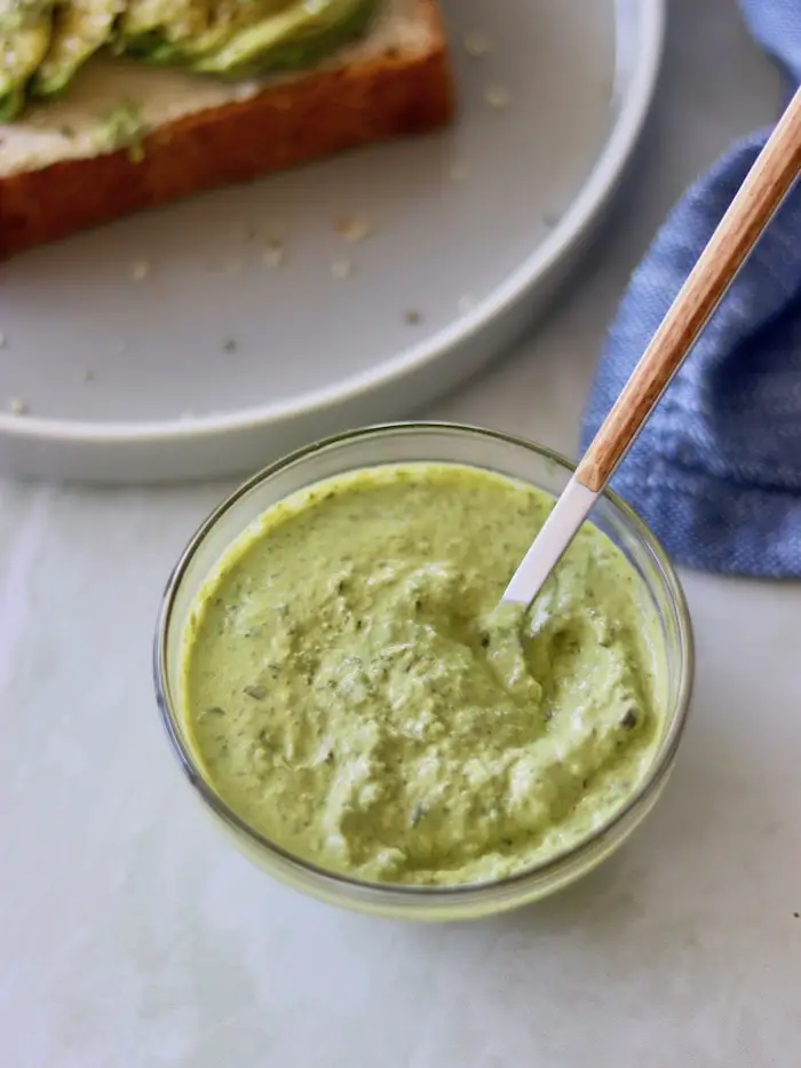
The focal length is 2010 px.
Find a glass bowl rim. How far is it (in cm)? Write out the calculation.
Pixel: (422, 892)
Edge pixels: (157, 654), (688, 695)
Size in pixels = sqrt((688 - 157)^2 + (695 - 654)^2) = 533 px
Actual size ≈ 10.2 cm
Distance from the camera = focal length * actual size / size in pixels = 2010 * 10.2 / 533 = 38.5 cm
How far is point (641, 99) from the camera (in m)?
0.497
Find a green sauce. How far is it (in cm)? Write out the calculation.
Pixel: (419, 678)
Edge pixels: (185, 650), (659, 709)
Size in pixels = sqrt((659 - 185)^2 + (709 - 650)^2) = 478 px
Actual size ≈ 9.4 cm
Distance from the camera = focal length * actual size / size in pixels = 2010 * 9.4 / 478 = 39.5 cm
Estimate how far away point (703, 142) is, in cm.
51.5
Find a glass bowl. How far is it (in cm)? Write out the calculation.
Pixel: (425, 450)
Edge pixels: (246, 482), (617, 844)
Size in pixels = sqrt((617 - 246)^2 + (844 - 482)^2) = 518 px
Actual size ≈ 10.4 cm
Distance from the camera = focal length * actual size / size in pixels = 2010 * 10.4 / 518 = 40.4 cm
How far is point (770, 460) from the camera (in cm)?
44.7
